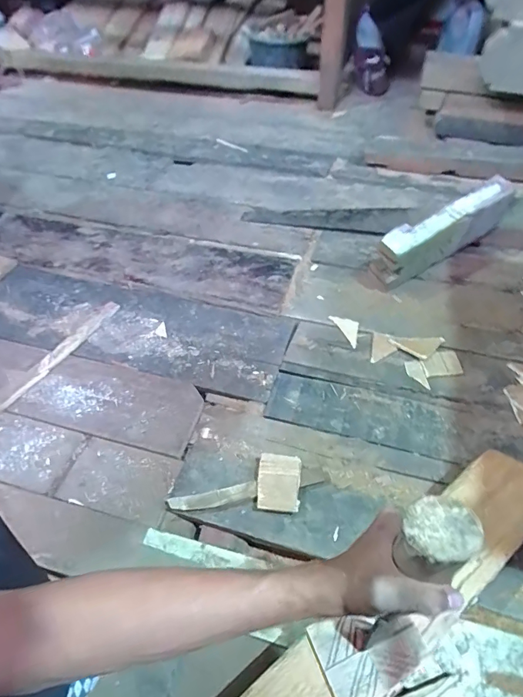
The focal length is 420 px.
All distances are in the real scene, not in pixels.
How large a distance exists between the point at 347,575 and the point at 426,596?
0.068 m

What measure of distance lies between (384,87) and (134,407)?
4.425ft

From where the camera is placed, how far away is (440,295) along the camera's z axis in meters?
0.860

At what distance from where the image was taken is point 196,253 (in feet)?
3.180

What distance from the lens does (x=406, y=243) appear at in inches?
31.57

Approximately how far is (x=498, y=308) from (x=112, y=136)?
4.033ft

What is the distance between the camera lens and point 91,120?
1470mm

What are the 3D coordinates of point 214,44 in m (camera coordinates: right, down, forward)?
(-0.159, -1.033, 1.464)

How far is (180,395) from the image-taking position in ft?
2.438

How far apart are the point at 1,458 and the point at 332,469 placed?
52.0cm

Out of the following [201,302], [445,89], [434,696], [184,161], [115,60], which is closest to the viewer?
[434,696]

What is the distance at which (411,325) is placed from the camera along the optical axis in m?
0.826

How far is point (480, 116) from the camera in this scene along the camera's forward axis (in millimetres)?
1129

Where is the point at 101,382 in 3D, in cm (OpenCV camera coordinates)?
(-28.3, 6.1, 75.4)

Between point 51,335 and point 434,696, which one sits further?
point 51,335

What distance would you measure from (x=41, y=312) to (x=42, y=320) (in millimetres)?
25

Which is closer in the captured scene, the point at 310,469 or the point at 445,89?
the point at 310,469

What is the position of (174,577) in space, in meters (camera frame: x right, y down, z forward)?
(-0.070, 0.184, 0.338)

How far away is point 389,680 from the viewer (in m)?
0.434

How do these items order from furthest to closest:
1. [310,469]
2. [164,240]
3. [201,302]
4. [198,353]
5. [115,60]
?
[115,60] → [164,240] → [201,302] → [198,353] → [310,469]

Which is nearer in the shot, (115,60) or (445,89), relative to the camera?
(445,89)

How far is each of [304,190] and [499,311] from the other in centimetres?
56.7

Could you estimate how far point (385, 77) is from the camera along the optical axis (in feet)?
4.558
